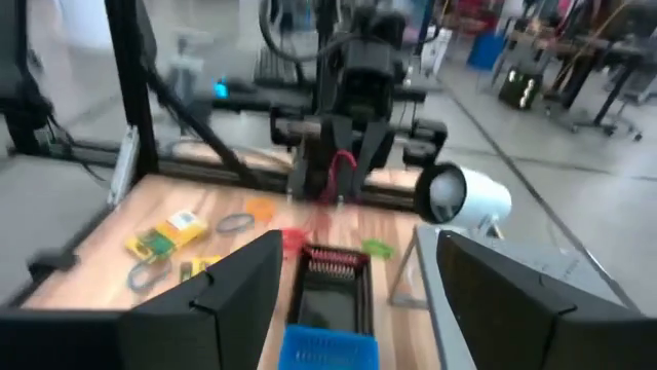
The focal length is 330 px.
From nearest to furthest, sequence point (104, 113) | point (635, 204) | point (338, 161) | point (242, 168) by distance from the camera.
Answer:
point (338, 161) → point (242, 168) → point (104, 113) → point (635, 204)

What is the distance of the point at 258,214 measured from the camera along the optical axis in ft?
2.130

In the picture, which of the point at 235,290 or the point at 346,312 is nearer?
the point at 235,290

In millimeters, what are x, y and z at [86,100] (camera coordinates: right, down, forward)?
(-1998, -706, 2732)

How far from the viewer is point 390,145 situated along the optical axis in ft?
1.089

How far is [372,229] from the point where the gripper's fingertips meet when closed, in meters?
0.567

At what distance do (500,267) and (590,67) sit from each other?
547.3 cm

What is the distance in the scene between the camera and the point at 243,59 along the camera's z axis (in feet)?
3.859

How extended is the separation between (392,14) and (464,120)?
13.255ft

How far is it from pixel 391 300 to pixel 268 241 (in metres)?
0.474

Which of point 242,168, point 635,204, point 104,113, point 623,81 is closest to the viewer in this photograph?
point 242,168

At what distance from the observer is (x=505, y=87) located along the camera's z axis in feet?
15.244

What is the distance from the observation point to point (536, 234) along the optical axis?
92.37 inches

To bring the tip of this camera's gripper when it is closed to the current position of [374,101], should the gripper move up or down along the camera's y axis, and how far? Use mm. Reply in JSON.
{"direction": "up", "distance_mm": 104}

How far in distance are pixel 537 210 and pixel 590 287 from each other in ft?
8.483

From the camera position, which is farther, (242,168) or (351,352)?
(242,168)

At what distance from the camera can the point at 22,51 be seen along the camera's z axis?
625mm

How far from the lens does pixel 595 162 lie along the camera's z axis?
11.567 feet

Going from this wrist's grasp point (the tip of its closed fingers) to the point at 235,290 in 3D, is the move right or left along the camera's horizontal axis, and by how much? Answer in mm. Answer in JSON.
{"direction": "left", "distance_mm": 29}

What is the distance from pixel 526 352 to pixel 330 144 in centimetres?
28.3

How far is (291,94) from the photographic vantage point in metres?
1.044

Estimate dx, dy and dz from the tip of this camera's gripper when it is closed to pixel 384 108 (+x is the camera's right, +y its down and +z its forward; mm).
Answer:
(47, -98, 235)

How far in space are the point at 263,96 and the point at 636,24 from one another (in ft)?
15.548

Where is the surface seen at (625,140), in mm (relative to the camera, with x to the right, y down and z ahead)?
(3758, -574, 4178)

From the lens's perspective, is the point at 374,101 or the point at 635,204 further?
the point at 635,204

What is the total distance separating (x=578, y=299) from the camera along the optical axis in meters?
0.062

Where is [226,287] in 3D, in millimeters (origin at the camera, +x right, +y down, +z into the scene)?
(-21, 21, 68)
